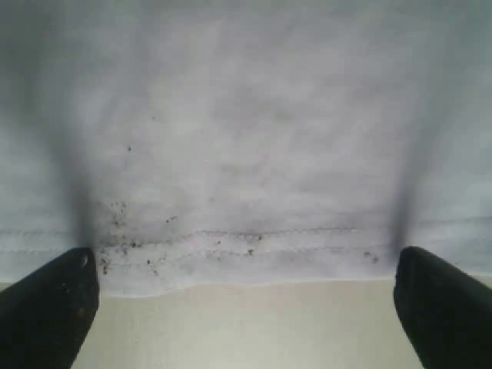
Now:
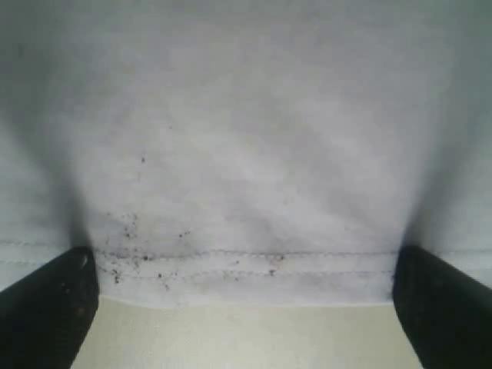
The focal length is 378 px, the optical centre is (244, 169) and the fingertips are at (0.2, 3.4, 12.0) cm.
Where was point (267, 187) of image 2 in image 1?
[250, 170]
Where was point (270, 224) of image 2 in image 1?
[252, 204]
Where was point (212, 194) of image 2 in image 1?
[196, 179]
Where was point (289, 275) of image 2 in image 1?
[267, 254]
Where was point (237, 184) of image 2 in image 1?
[220, 169]
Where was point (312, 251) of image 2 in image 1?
[288, 229]
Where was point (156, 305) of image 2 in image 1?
[145, 293]
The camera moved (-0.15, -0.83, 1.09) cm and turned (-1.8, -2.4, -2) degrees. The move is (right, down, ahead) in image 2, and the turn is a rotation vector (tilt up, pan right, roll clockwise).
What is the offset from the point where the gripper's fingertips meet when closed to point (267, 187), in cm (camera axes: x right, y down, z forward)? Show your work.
Same point in image 1: (250, 170)
Lens distortion: small
Corrected for the turn = (250, 170) rotated by (1.8, 2.4, 2) degrees = (266, 159)
Shift in y = 159 - 187 = -28 px
Pixels from centre = 159 - 169 = -10 px
Depth = (focal length * move down - pixels from centre * move ahead) / shift = (378 * (-0.83) - (-10) * 1.09) / (-28) = (-313.74 - (-10.9)) / (-28) = -302.84 / (-28) = 10.8 cm
Right of the camera = (x - centre x) * depth / focal length = (267 - 244) * 10.8 / 378 = 0.7 cm
Down from the camera = (y - centre y) * depth / focal length = (187 - 169) * 10.8 / 378 = 0.5 cm
From the fingertips = (right, down, depth) - fingertips = (0.7, 0.5, 10.8) - (0.2, 3.4, 12.0) = (0.5, -2.9, -1.2) cm
If I closed now, would that point be between the fingertips? no
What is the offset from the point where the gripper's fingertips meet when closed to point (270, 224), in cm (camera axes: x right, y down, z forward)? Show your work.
Same point in image 1: (252, 204)
Lens distortion: small
Corrected for the turn = (252, 204) rotated by (1.8, 2.4, 2) degrees = (267, 193)
Shift in y = 193 - 224 = -31 px
Pixels from centre = 193 - 169 = 24 px
Depth = (focal length * move down - pixels from centre * move ahead) / shift = (378 * (-0.83) - 24 * 1.09) / (-31) = (-313.74 - 26.16) / (-31) = -339.9 / (-31) = 11.0 cm
Right of the camera = (x - centre x) * depth / focal length = (270 - 244) * 11.0 / 378 = 0.8 cm
Down from the camera = (y - centre y) * depth / focal length = (224 - 169) * 11.0 / 378 = 1.6 cm
From the fingertips = (right, down, depth) - fingertips = (0.8, 1.6, 11.0) - (0.2, 3.4, 12.0) = (0.6, -1.8, -1.0) cm
If I closed now, would that point be between the fingertips? no
